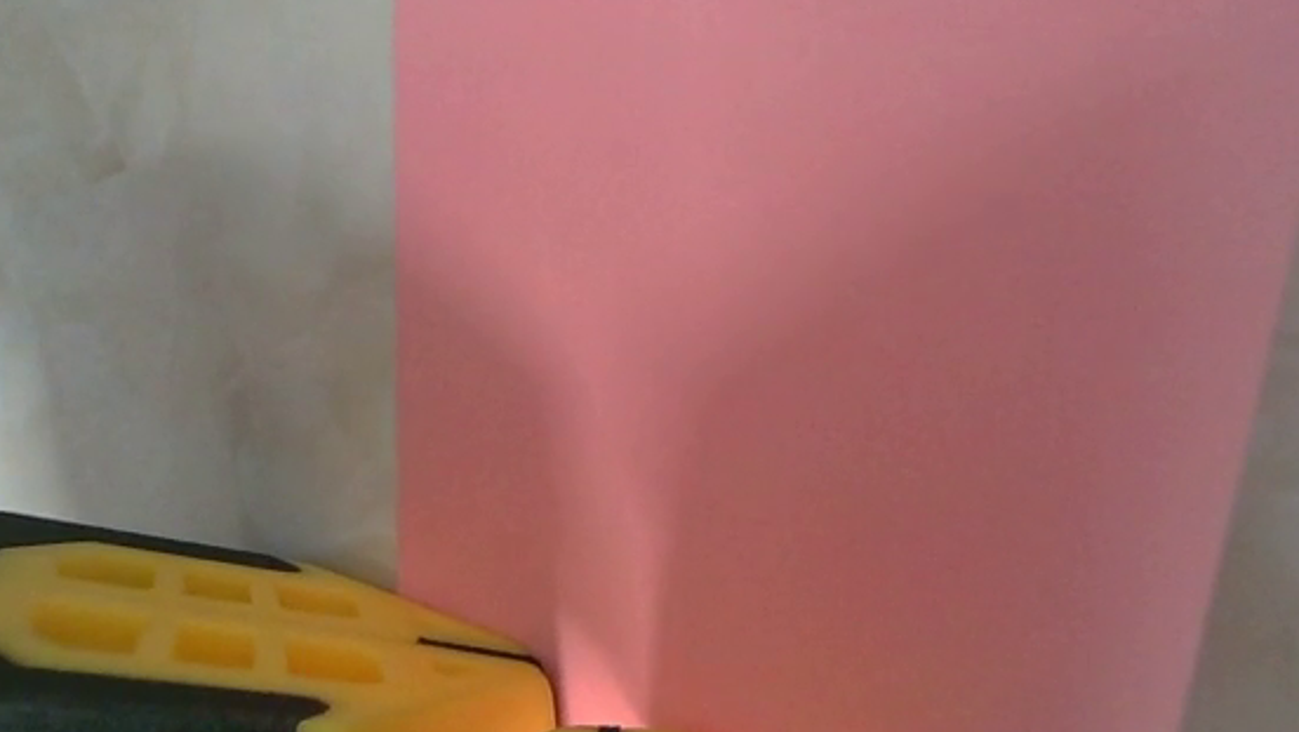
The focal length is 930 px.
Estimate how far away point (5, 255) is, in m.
0.152
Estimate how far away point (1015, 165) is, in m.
0.081
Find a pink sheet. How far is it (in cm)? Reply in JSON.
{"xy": [850, 196], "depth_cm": 8.8}
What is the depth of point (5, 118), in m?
0.145
